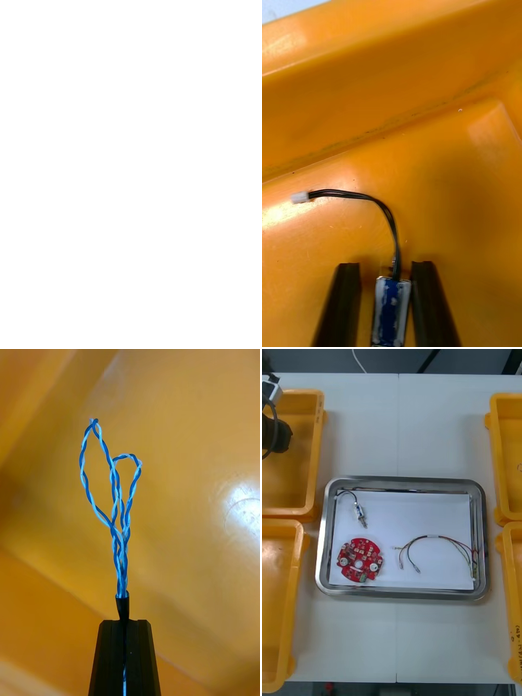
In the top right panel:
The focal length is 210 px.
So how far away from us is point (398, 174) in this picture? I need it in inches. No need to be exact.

4 inches

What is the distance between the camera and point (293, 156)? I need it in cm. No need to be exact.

10 centimeters

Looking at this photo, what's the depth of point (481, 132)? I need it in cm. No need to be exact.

12 centimeters

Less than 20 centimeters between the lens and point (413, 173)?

yes

